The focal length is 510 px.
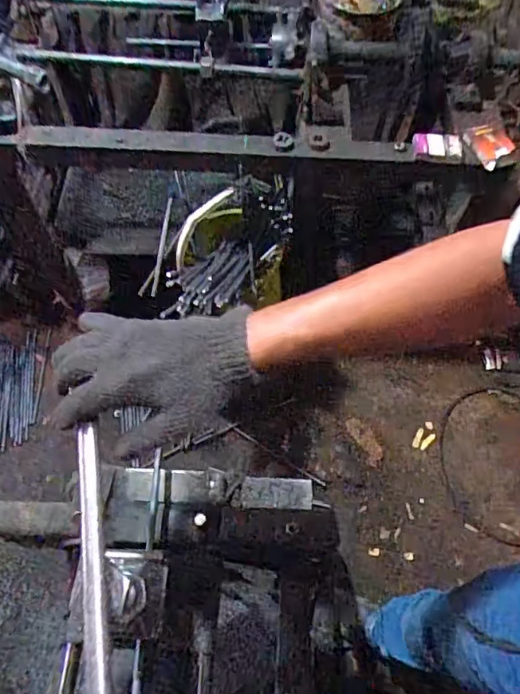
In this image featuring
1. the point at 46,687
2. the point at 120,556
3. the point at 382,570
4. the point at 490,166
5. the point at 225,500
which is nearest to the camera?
the point at 120,556

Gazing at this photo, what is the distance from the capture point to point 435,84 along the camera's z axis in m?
1.061

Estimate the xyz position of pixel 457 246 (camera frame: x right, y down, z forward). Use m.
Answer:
(0.145, -0.073, 0.372)

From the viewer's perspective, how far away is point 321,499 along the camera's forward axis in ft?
4.133

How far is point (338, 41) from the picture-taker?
100.5 centimetres

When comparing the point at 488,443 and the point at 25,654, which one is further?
the point at 488,443

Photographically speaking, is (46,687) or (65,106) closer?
(46,687)

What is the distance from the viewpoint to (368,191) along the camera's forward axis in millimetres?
1044

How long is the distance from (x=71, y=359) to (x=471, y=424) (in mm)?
1259

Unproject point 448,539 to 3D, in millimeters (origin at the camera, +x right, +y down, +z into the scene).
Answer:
(475, 485, 1280)

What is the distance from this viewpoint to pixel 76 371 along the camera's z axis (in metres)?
0.413

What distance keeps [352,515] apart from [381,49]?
1041mm

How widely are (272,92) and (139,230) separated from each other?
0.480m

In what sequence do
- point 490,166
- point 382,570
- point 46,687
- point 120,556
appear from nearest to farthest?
1. point 120,556
2. point 490,166
3. point 46,687
4. point 382,570

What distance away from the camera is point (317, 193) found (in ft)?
3.462

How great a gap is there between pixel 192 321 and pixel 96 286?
1.034 metres

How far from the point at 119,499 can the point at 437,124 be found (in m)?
1.122

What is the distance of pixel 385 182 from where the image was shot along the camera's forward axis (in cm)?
101.3

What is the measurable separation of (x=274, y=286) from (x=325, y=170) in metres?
0.247

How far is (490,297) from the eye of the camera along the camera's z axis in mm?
368

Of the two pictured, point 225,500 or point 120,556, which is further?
point 225,500

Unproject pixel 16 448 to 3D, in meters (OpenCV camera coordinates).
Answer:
(-0.670, 0.280, 1.397)

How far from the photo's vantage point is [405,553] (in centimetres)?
125.6
